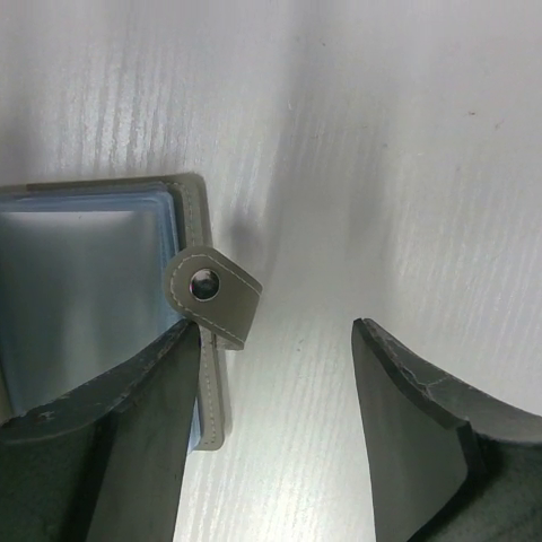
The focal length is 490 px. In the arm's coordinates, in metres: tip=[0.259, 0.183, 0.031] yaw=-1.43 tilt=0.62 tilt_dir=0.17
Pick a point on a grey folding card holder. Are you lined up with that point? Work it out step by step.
Grey folding card holder: pixel (210, 293)
Where the gripper would land if it went straight down: (276, 300)
Error right in the picture ≈ -0.018 m
Error up in the picture ≈ 0.014 m
Picture right, in the arm's axes = (cos(yaw), sin(yaw)) = (cos(-1.43), sin(-1.43)) = (0.140, -0.990)
Picture up, in the arm's axes = (-sin(yaw), cos(yaw)) = (0.990, 0.140)
Move = error right * picture right + error up * picture up = -0.018 * (0.140, -0.990) + 0.014 * (0.990, 0.140) = (0.011, 0.020) m
Goal = tip + move = (0.259, 0.183) + (0.011, 0.020) = (0.270, 0.203) m
Distance to move = sqrt(0.011^2 + 0.020^2) = 0.023 m
Lined up (within 0.02 m)? 0.023 >= 0.02, so no
